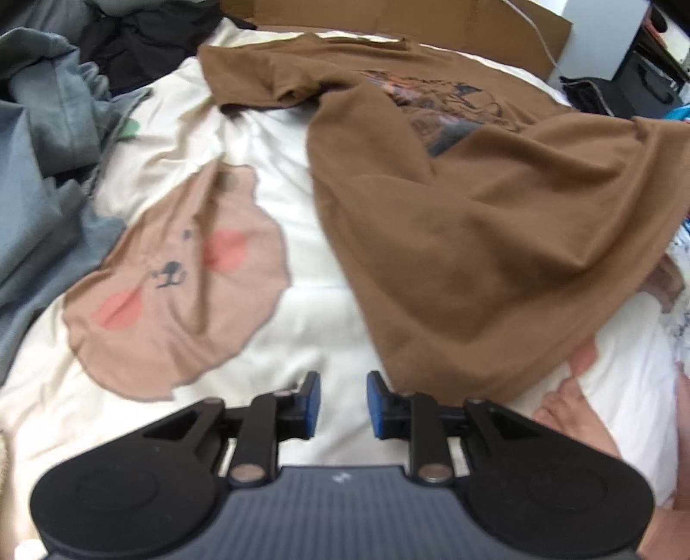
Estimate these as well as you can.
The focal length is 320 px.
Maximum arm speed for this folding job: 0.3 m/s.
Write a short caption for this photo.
A robot gripper faces a rumpled brown shirt on a bear-print sheet.

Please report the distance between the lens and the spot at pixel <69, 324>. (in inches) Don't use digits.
Six inches

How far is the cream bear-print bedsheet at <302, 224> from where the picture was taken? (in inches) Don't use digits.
Nine inches

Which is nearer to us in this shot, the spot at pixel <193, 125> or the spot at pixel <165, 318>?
The spot at pixel <165, 318>

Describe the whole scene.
A brown printed shirt lies loosely spread on a cream sheet with a bear face on it. Grey and black fabric is piled on the left, and a person's hand and foot or hands show at the lower right. A black gripper with blue tips is in the foreground.

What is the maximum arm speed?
0.3 m/s

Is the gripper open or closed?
The gripper is open, with a gap between its blue tips.

